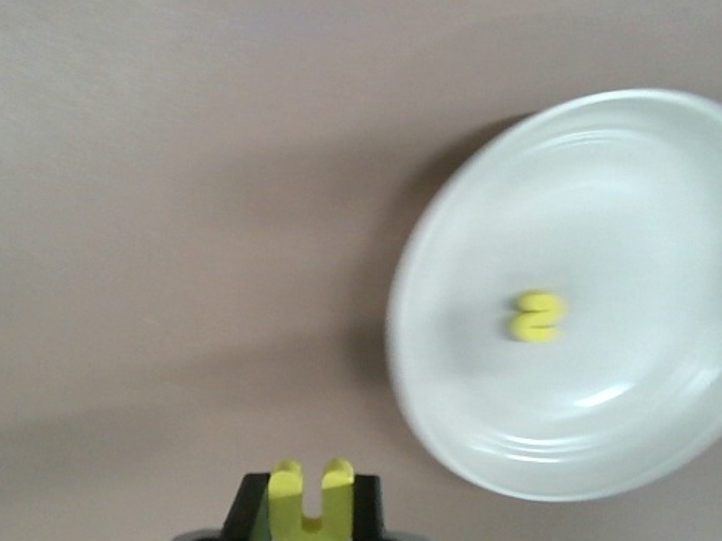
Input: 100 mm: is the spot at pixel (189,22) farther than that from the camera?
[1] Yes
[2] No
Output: 1
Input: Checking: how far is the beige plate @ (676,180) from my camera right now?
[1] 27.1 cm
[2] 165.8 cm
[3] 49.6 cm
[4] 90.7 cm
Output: 1
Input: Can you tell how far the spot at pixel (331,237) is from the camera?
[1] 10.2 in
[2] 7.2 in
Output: 1
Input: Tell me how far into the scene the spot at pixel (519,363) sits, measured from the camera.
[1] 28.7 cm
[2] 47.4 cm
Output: 1
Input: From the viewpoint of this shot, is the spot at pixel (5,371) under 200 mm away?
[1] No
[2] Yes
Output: 1
